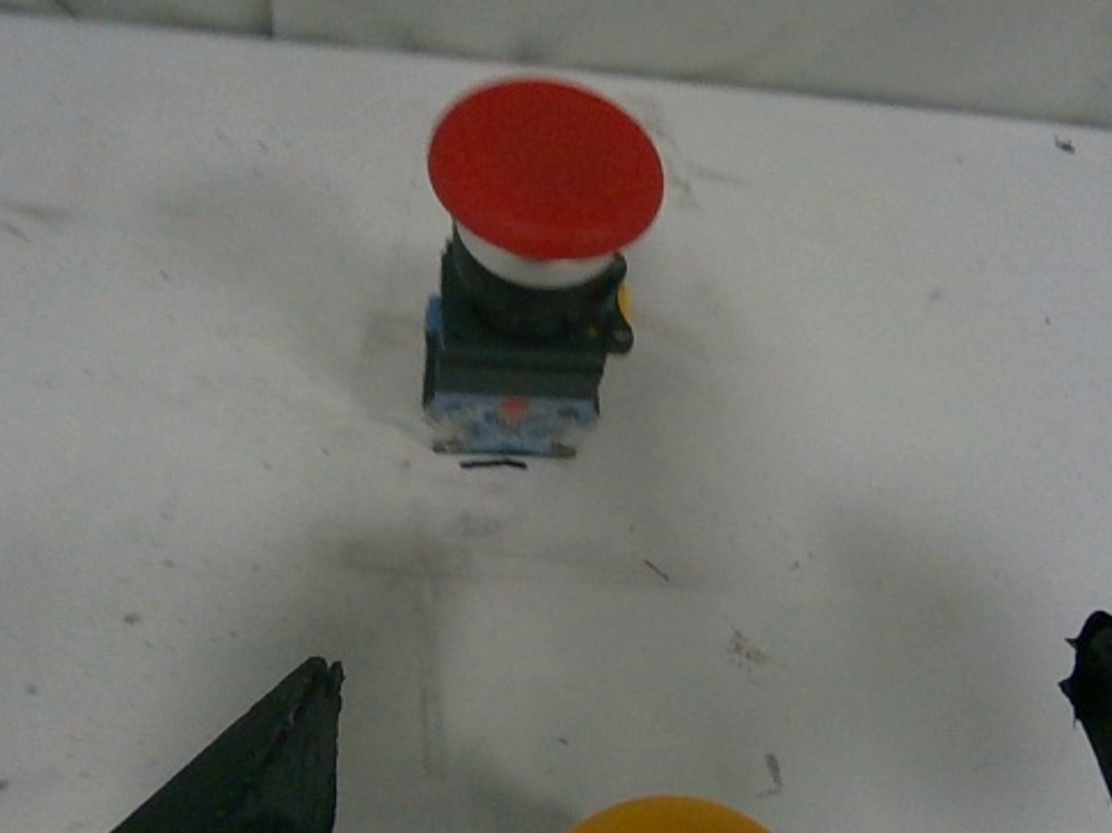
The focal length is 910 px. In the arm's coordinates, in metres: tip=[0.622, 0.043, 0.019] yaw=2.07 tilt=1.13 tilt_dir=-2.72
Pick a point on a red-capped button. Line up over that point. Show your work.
Red-capped button: at (545, 172)
Going straight down, the gripper lands at: (561, 826)
Gap right in the picture ≈ -0.017 m
Gap up in the picture ≈ 0.080 m
Picture right, in the arm's axes = (cos(yaw), sin(yaw)) = (cos(2.07), sin(2.07)) = (-0.479, 0.878)
Picture up, in the arm's axes = (-sin(yaw), cos(yaw)) = (-0.878, -0.479)
Move = gap right × picture right + gap up × picture up = -0.017 × (-0.479, 0.878) + 0.080 × (-0.878, -0.479) = (-0.062, -0.053) m
New position = tip + move = (0.622, 0.043) + (-0.062, -0.053) = (0.560, -0.010) m
Distance to move = √((-0.062)² + (-0.053)²) = 0.082 m
Lined up to begin with (within 0.02 m)? 0.082 ≥ 0.02, so no
